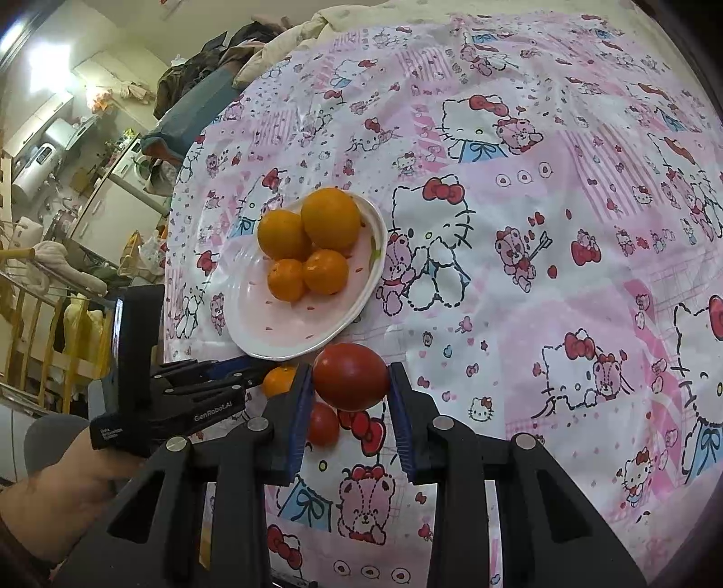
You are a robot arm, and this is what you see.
**Depth estimate for the loose orange at (279, 379), please.**
Approximately 8.5 inches

**Checking: how far is the red tomato at (349, 375) from my camera right now?**
Approximately 4.0 inches

**What is the distance between the camera and point (465, 275)?**
Approximately 7.8 inches

**I'm trying to tell which is farther from the camera, point (208, 98) or the pink Hello Kitty cloth at (519, 225).**
Point (208, 98)

**Find the depth of point (219, 182).**
Approximately 17.8 inches

